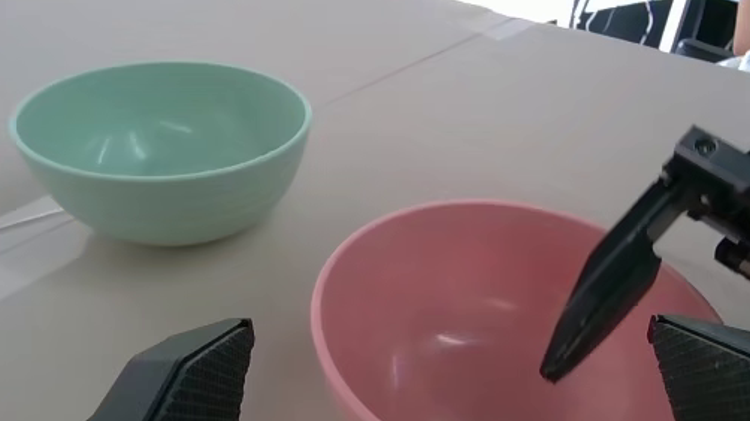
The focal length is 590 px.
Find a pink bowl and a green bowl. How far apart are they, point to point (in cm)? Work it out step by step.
Pink bowl: pixel (437, 303), depth ≈ 24.8 cm
Green bowl: pixel (162, 154), depth ≈ 35.2 cm
Offset in the image plane ≈ 18.1 cm
Depth offset = 35.2 − 24.8 = 10.4 cm
Straight-line distance = √(offset in the image plane² + depth offset²) = √(18.1² + 10.4²) = 20.9 cm
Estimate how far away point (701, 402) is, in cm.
8.8
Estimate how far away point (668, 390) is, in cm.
9.8
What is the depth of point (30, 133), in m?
0.286
